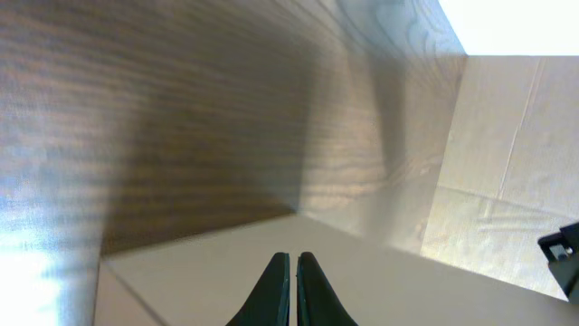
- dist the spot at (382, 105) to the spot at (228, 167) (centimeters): 29
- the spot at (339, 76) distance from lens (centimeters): 32
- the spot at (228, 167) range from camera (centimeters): 22
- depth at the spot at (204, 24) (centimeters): 18
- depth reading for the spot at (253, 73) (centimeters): 22
